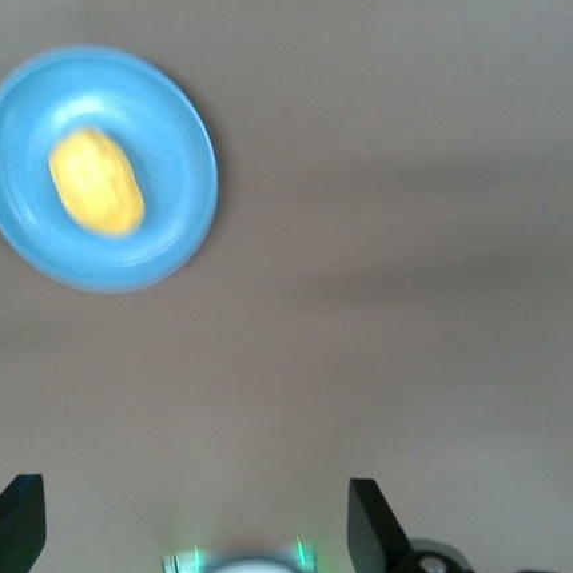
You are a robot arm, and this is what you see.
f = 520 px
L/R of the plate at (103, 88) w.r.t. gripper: Left
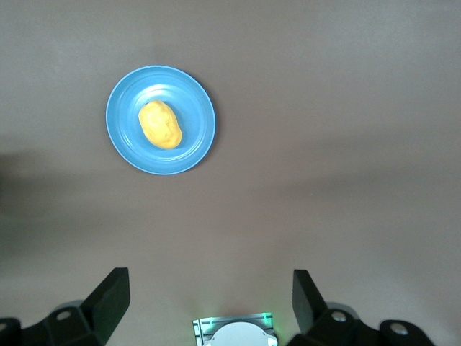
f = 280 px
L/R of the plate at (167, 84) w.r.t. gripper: Left
